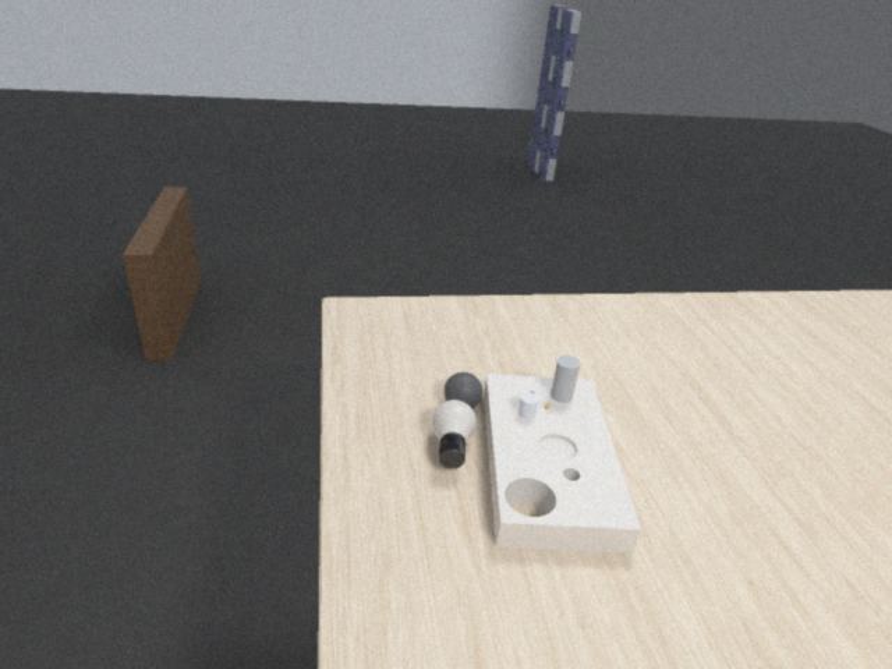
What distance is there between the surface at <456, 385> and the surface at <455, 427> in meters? About 0.067 m
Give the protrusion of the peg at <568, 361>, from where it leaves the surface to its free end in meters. About 0.045 m
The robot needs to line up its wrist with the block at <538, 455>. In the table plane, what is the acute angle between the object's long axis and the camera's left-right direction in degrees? About 90 deg
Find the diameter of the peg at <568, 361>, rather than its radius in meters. About 0.024 m
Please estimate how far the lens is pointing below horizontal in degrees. About 32 deg
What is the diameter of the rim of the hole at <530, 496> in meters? About 0.045 m
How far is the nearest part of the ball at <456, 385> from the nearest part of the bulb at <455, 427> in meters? About 0.011 m
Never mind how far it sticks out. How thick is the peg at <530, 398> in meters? About 0.018 m
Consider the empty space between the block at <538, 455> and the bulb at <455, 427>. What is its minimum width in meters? About 0.014 m
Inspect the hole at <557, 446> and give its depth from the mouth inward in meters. About 0.005 m
